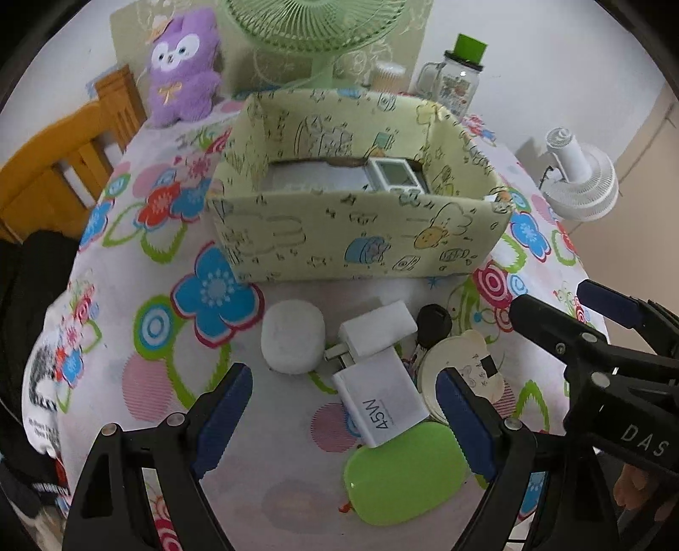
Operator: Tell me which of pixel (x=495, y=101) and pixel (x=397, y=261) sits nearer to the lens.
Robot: pixel (x=397, y=261)
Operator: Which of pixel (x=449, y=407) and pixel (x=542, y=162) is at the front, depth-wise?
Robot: pixel (x=449, y=407)
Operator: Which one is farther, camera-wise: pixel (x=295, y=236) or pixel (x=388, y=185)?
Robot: pixel (x=388, y=185)
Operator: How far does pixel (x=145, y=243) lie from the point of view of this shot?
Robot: 21.0cm
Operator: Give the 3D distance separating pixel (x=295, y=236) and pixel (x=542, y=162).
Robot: 100.1cm
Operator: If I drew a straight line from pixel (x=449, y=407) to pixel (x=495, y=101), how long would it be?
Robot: 74.5cm
